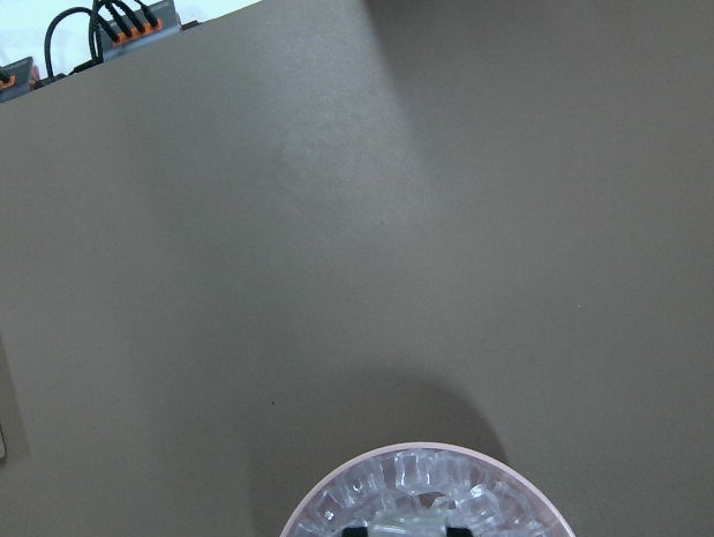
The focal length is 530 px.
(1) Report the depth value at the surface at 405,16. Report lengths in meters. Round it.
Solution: 0.48m.
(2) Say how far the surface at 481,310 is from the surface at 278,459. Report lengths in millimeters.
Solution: 204mm.
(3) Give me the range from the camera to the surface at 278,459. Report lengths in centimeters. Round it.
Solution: 43cm.
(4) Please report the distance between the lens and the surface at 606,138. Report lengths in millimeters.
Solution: 447mm.
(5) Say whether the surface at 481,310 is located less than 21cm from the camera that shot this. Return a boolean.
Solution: False
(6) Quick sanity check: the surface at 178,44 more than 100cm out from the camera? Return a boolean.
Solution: False
